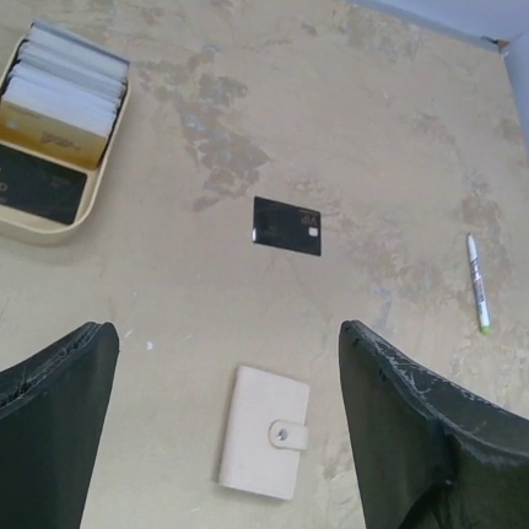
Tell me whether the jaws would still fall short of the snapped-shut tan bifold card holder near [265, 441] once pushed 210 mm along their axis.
no
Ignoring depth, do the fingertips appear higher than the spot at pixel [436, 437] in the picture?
yes
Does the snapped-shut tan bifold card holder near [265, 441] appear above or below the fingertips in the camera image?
below
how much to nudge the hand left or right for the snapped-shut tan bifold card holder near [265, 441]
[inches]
0.8 right
